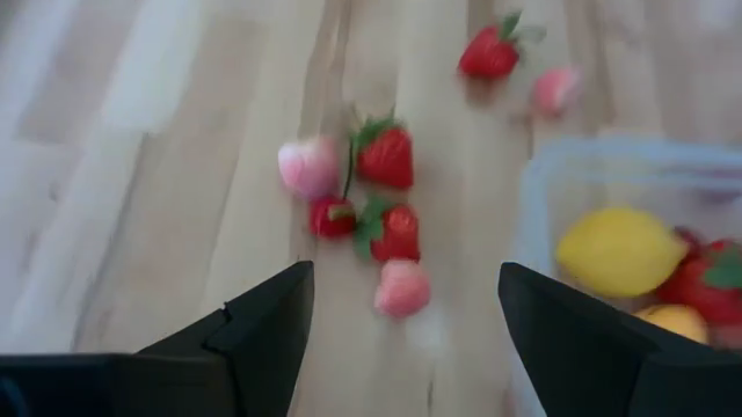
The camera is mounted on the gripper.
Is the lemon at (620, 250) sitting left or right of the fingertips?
Right!
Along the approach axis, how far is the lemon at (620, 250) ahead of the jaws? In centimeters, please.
Roughly 5.9 centimeters ahead of the tips.
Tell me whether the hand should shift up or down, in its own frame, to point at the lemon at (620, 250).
The gripper should go down.
